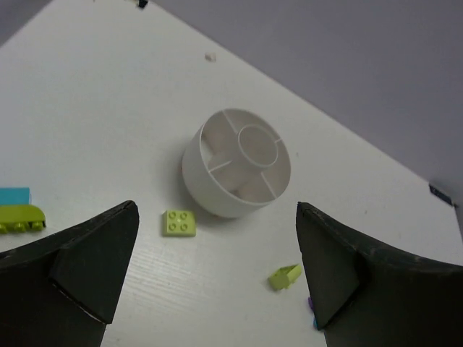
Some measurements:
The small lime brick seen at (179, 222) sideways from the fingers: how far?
6.0 cm left.
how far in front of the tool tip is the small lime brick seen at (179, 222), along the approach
Around 11.5 cm.
